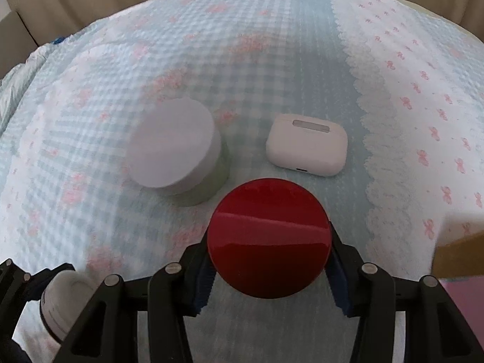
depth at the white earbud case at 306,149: 144 mm
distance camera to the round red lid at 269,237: 77 mm
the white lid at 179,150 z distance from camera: 122 mm
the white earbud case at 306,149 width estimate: 57 mm
